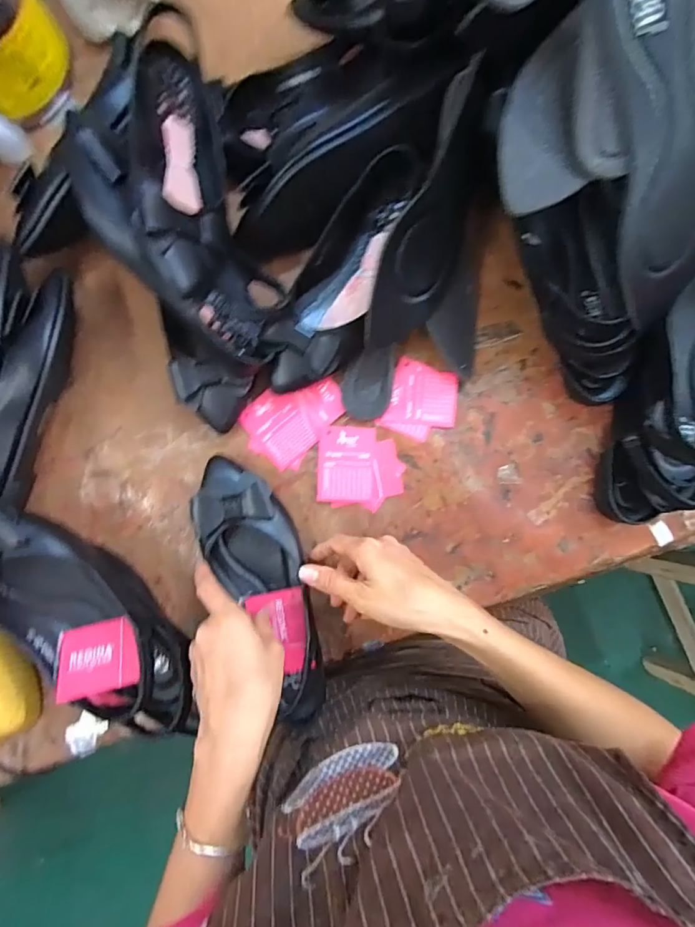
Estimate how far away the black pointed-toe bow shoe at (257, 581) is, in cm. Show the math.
Edges: (209, 462), (323, 703)
True size parallel to the image plane ≈ 24.8 cm
Size in pixels = sqrt((323 - 209)^2 + (703 - 462)^2) = 267 px
Focal length ≈ 470 px
Distance from the camera = focal length * true size / size in pixels = 470 * 24.8 / 267 = 43.7 cm
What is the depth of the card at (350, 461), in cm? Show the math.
Edges: (346, 425), (346, 505)
True size parallel to the image plane ≈ 8.0 cm
Size in pixels = 505 - 425 = 80 px
Distance from the camera = focal length * true size / size in pixels = 470 * 8.0 / 80 = 47.0 cm
